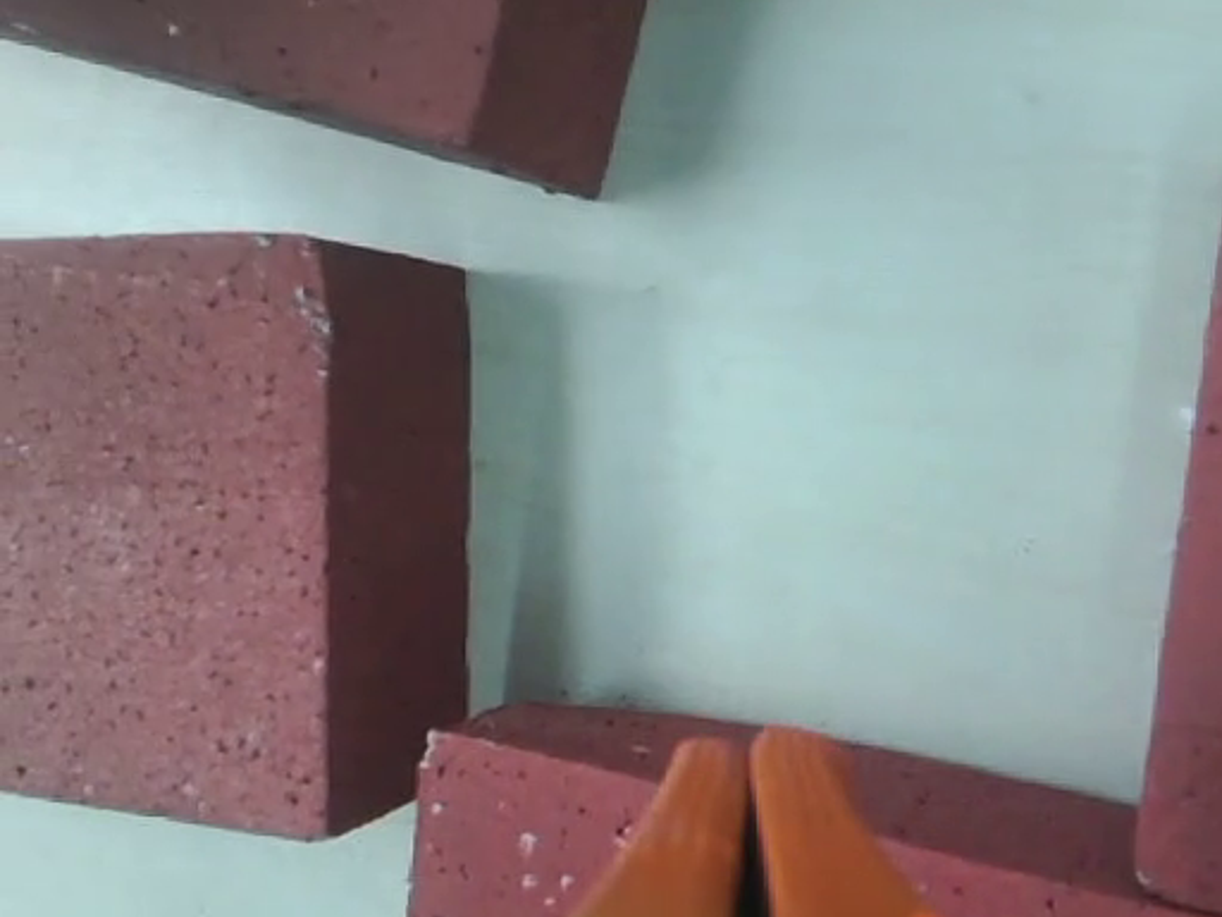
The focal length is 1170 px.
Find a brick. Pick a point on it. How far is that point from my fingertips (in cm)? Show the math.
Where the fingertips would meet: at (754, 823), depth ≈ 12.0 cm
Brick: at (235, 407), depth ≈ 23.1 cm
Forward = object depth - fingertip depth = 23.1 - 12.0 = 11.1 cm
Right of the fingertips ≈ -10.2 cm
Down from the fingertips ≈ -5.2 cm
Total distance = sqrt(forward^2 + right^2 + down^2) = sqrt(11.1^2 + (-10.2)^2 + (-5.2)^2) = 15.9 cm
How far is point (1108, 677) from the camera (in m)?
0.224
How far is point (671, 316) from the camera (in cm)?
25.2
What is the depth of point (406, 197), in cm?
27.3
